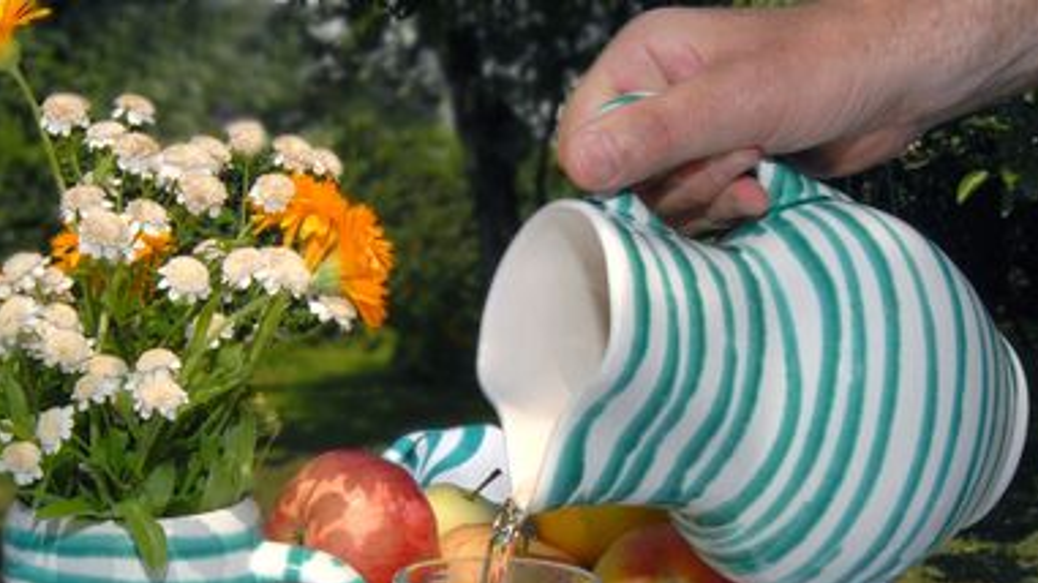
<question>Set the gripper width for the striped ceramic vase at (753, 382): how wide is it, in metres? Number only.</question>
<answer>0.144</answer>
<question>Is the striped ceramic vase at (753, 382) or is the bowl of apples at (461, 518) the farther one from the camera?</question>
<answer>bowl of apples</answer>
